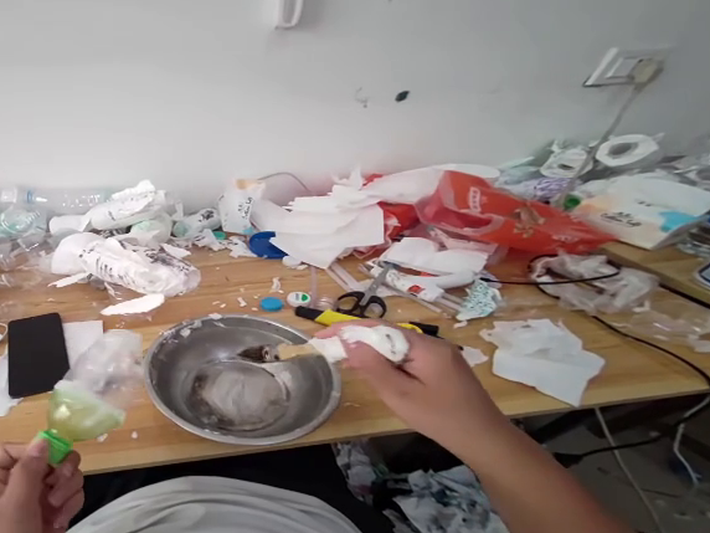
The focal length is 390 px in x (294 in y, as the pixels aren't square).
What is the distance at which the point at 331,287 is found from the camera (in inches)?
26.45

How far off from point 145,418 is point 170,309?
22.0 centimetres

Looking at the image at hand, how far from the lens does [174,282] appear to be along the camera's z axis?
391 millimetres

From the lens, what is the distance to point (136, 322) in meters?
0.49

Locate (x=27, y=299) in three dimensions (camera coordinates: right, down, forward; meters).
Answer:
(-0.471, 0.067, 0.471)

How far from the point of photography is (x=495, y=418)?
31.9 centimetres

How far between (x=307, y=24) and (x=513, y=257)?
57.3cm

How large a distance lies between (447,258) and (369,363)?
1.462ft

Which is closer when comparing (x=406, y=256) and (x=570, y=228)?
(x=406, y=256)

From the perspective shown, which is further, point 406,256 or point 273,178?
point 273,178

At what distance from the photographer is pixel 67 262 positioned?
0.43 meters

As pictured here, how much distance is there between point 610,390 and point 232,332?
0.40 meters

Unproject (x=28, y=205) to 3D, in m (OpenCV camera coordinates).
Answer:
(-0.522, -0.149, 0.529)

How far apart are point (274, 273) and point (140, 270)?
29.5cm

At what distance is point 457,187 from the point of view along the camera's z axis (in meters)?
0.75

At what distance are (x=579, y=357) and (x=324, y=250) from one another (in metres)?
0.34

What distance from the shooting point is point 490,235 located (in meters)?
0.70

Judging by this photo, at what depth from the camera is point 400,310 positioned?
0.64m

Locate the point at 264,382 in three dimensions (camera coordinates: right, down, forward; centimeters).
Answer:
(-9.2, 17.7, 45.6)

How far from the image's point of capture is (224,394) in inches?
16.89
